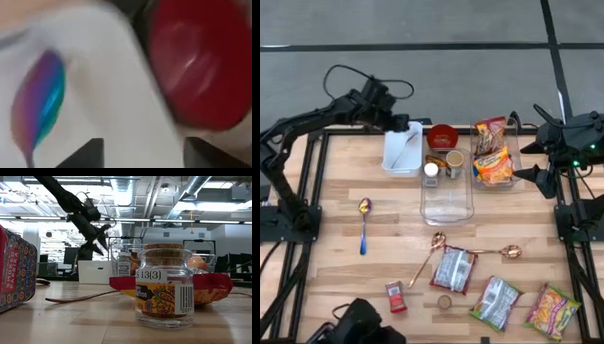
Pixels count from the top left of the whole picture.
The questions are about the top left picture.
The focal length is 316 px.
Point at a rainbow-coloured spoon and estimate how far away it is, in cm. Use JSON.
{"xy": [39, 105], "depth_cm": 19.1}
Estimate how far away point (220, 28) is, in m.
0.26
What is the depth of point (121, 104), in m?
0.20
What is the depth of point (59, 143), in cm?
21.9
